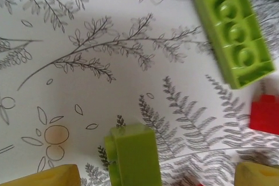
Where does the green brick located at (132, 162) sit, left or right, with respect to the gripper?
=> left
How far should the end effector advance along its axis to be level with the green brick located at (132, 162) (centimetres)?
=> 0.9
